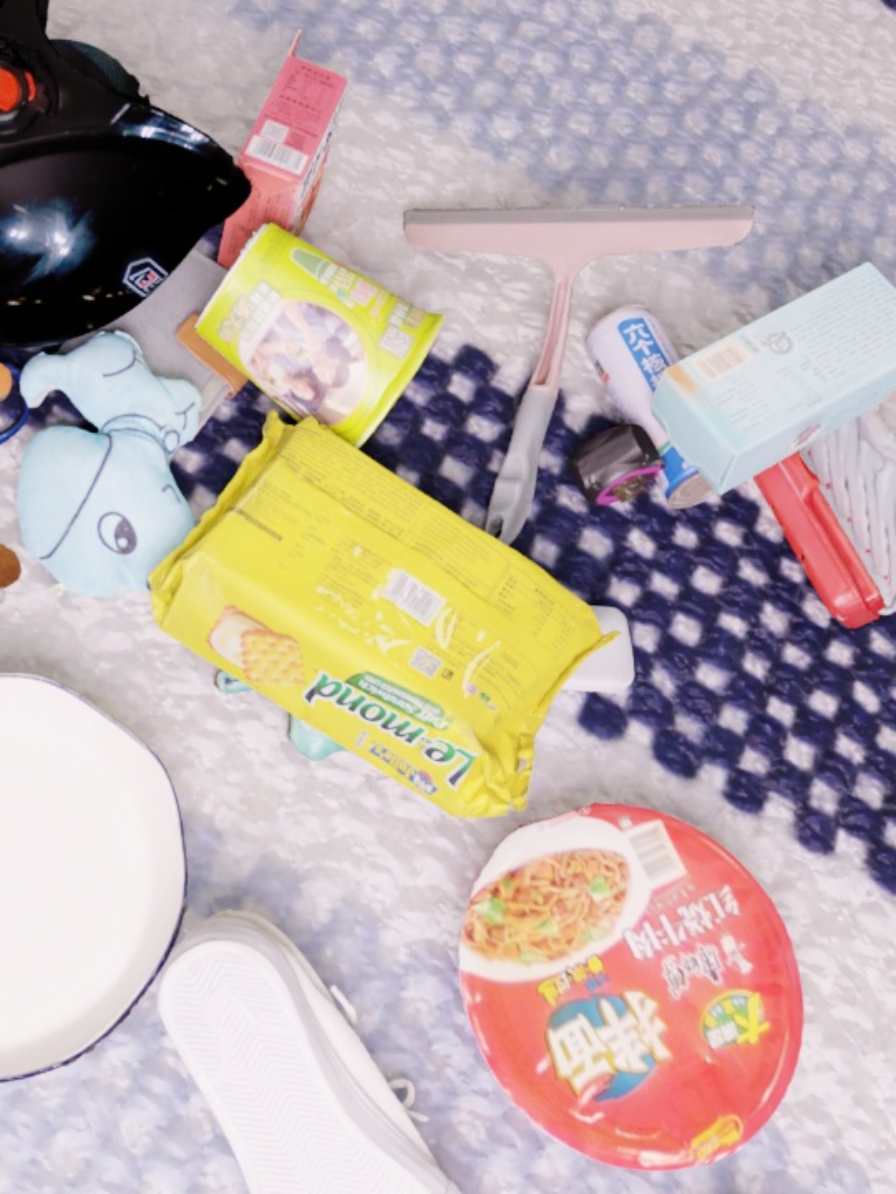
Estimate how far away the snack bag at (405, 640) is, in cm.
85.8
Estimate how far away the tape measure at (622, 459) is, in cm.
98.5
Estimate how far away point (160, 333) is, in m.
0.941
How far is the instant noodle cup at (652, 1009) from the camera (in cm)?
81.7
